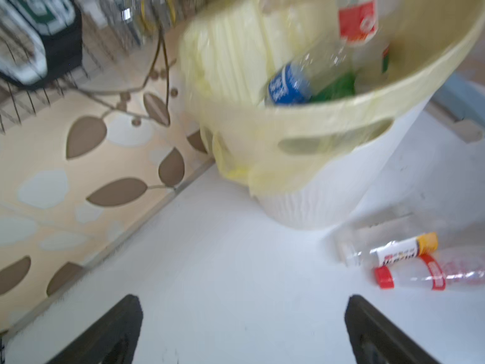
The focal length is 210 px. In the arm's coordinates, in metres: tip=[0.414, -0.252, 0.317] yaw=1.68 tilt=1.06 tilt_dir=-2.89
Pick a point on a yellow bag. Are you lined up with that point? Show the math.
Yellow bag: pixel (270, 145)
Where the gripper would land, going straight down: (286, 327)
Gap right in the image ~ 0.018 m (measured in the arm's xy plane; from this camera angle, the point appears left of the landing spot)
Gap up in the image ~ 0.116 m
Image right, in the arm's axes = (cos(yaw), sin(yaw)) = (cos(1.68), sin(1.68)) = (-0.109, 0.994)
Image up, in the arm's axes = (-sin(yaw), cos(yaw)) = (-0.994, -0.109)
Move = gap right * image right + gap up * image up = 0.018 * (-0.109, 0.994) + 0.116 * (-0.994, -0.109) = (-0.117, 0.005) m
Goal = tip + move = (0.414, -0.252) + (-0.117, 0.005) = (0.297, -0.247) m
Length of the move = sqrt((-0.117)**2 + 0.005**2) = 0.117 m
Lined up (within 0.02 m)? 0.117 >= 0.02, so no
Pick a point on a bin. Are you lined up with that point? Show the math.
Bin: pixel (308, 155)
Where the gripper would land, going straight down: (286, 327)
Gap right in the image ~ 0.048 m
Gap up in the image ~ 0.111 m
Image right, in the arm's axes = (cos(yaw), sin(yaw)) = (cos(1.68), sin(1.68)) = (-0.109, 0.994)
Image up, in the arm's axes = (-sin(yaw), cos(yaw)) = (-0.994, -0.109)
Move = gap right * image right + gap up * image up = 0.048 * (-0.109, 0.994) + 0.111 * (-0.994, -0.109) = (-0.116, 0.036) m
Goal = tip + move = (0.414, -0.252) + (-0.116, 0.036) = (0.298, -0.216) m
Length of the move = sqrt((-0.116)**2 + 0.036**2) = 0.121 m
Lined up (within 0.02 m)? 0.121 >= 0.02, so no
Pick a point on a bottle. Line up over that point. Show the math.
Bottle: pixel (456, 267)
Where the gripper would land, going straight down: (286, 327)
Gap right in the image ~ 0.233 m
Gap up in the image ~ 0.059 m
Image right, in the arm's axes = (cos(yaw), sin(yaw)) = (cos(1.68), sin(1.68)) = (-0.109, 0.994)
Image up, in the arm's axes = (-sin(yaw), cos(yaw)) = (-0.994, -0.109)
Move = gap right * image right + gap up * image up = 0.233 * (-0.109, 0.994) + 0.059 * (-0.994, -0.109) = (-0.084, 0.225) m
Goal = tip + move = (0.414, -0.252) + (-0.084, 0.225) = (0.330, -0.027) m
Length of the move = sqrt((-0.084)**2 + 0.225**2) = 0.240 m
Lined up before moving (within 0.02 m)? 0.240 >= 0.02, so no
